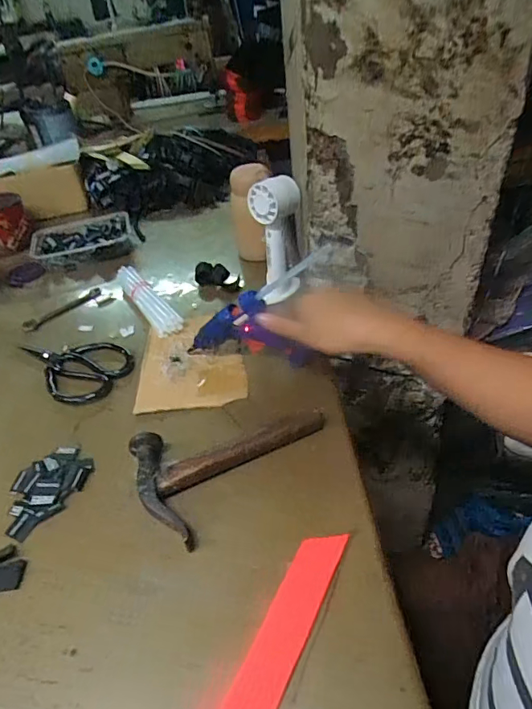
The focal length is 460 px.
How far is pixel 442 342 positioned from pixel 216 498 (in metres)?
0.253

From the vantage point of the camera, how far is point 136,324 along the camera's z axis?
64.3 centimetres

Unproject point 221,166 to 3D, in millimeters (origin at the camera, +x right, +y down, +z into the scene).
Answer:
(-98, -413, 1012)

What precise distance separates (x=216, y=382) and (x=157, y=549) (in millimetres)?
201

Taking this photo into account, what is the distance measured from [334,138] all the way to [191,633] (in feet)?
1.519

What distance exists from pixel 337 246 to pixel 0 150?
1.137 m

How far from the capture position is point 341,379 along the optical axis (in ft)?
2.298

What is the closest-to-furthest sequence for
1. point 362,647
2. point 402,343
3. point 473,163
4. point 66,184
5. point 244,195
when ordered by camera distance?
point 362,647 < point 402,343 < point 473,163 < point 244,195 < point 66,184

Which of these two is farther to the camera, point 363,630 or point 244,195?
point 244,195

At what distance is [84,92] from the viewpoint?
4.348 ft

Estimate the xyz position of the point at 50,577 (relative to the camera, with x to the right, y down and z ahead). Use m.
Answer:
(-0.179, 0.185, 0.382)

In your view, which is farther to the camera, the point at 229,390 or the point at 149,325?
the point at 149,325

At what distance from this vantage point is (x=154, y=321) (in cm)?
62.5

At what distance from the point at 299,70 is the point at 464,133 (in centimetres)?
18.0

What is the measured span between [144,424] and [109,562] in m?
0.153

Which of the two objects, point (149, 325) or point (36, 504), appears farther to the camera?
point (149, 325)

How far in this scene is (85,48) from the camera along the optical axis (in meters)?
1.246

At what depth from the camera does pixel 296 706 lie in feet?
0.978

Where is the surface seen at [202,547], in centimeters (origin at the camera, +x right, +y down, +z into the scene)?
(-5.4, 16.5, 39.3)

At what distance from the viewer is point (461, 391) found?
0.421 m

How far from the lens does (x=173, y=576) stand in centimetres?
37.6

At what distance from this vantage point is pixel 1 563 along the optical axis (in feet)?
1.294

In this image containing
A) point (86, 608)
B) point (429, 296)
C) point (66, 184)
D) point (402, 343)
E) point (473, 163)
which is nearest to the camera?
point (86, 608)
